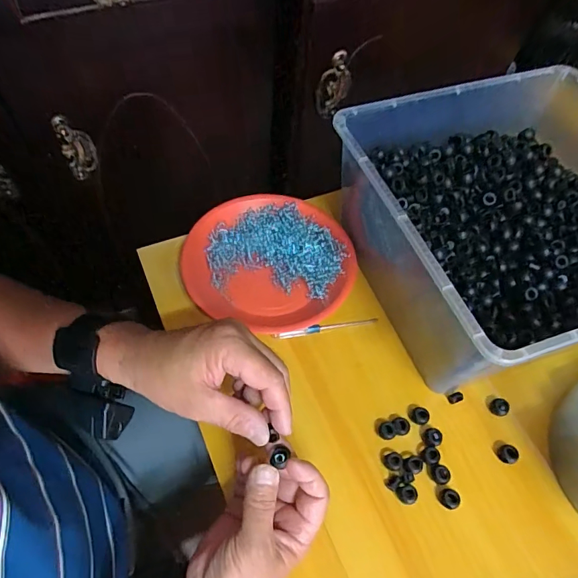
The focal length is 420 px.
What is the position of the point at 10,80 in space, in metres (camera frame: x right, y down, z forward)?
(-0.313, -0.228, 0.494)

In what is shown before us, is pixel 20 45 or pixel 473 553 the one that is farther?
pixel 20 45

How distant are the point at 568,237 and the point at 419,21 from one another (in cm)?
32.7

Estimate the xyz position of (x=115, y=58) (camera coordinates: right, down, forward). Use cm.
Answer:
(-20.3, -26.0, 52.2)

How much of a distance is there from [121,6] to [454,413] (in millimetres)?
552

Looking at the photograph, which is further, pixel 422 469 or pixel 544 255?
pixel 544 255

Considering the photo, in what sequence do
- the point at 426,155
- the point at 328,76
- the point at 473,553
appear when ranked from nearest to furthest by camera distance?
the point at 473,553
the point at 426,155
the point at 328,76

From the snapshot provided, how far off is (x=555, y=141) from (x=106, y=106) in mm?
547

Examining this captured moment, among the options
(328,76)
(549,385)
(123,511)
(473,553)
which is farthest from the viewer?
(328,76)

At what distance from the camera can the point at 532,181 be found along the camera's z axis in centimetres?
50.6

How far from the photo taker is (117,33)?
19.84 inches

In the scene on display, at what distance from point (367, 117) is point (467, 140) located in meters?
0.126

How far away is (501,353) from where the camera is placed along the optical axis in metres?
0.313

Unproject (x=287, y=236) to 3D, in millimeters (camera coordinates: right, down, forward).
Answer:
(-4, -58, 527)

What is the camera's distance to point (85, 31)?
0.487 metres

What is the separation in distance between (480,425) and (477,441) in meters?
0.018

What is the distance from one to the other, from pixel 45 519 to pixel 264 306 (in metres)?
0.298

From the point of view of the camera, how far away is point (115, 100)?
0.556m

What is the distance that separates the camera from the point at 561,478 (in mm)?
397

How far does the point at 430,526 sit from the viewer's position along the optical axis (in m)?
0.362

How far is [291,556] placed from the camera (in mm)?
298

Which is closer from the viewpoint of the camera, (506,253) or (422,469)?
(422,469)

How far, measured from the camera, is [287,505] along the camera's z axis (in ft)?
1.077
